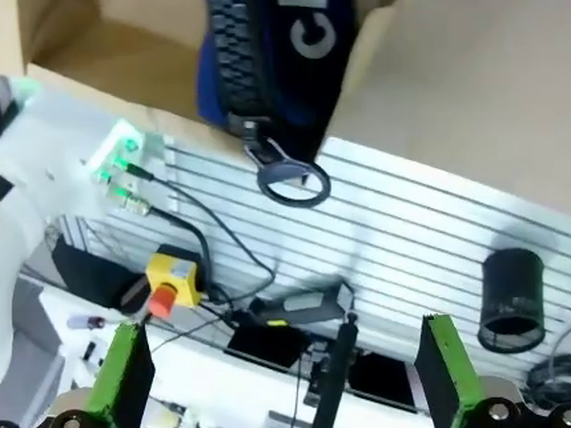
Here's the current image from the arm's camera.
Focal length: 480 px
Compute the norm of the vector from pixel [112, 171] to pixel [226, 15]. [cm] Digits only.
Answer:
42.6
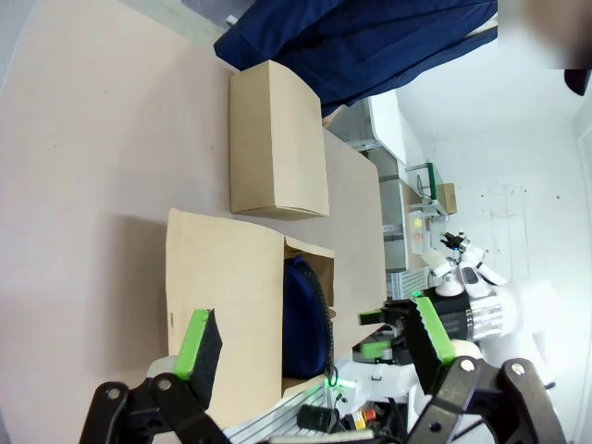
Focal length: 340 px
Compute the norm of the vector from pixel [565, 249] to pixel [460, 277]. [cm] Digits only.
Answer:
315.0
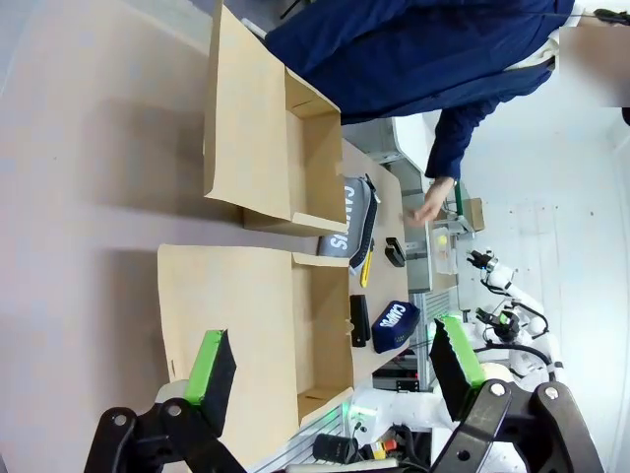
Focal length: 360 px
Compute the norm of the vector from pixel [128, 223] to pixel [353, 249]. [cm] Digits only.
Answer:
46.9
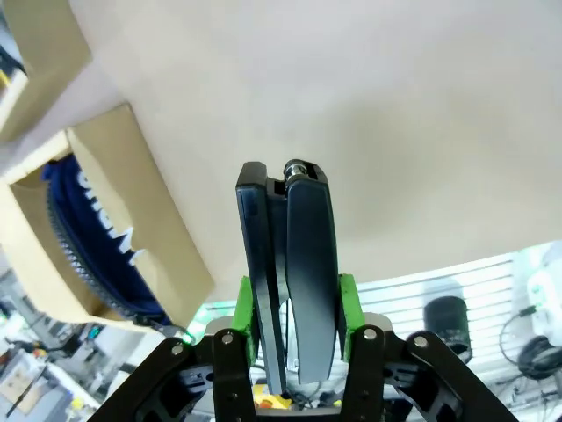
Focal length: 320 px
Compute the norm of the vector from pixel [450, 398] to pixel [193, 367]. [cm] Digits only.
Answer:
8.2
